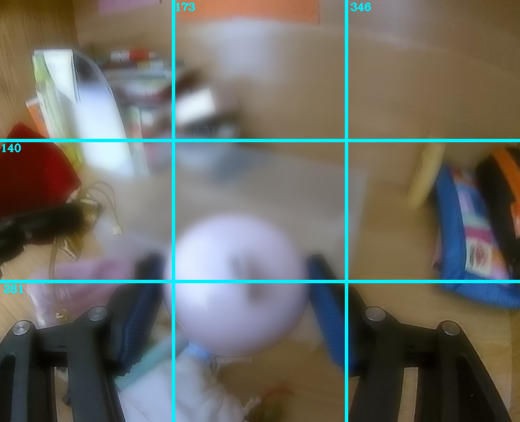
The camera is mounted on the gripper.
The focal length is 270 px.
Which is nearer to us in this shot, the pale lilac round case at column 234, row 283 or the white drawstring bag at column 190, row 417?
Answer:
The pale lilac round case
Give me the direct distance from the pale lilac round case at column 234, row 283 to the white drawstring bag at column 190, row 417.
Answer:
Approx. 11.6 centimeters
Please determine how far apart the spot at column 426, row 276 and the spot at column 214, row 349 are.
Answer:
Approx. 26.5 centimeters
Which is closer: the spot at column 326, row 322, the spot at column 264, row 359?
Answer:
The spot at column 326, row 322
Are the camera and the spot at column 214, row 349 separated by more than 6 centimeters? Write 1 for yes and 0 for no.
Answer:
1
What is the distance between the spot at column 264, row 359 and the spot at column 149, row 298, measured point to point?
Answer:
Approx. 15.3 centimeters
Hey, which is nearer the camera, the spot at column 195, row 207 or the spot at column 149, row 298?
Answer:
The spot at column 149, row 298
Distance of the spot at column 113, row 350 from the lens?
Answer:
Approx. 6.4 centimeters
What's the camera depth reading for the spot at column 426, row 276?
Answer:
Approx. 26.1 centimeters
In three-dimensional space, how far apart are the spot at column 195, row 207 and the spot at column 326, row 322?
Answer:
Approx. 27.2 centimeters
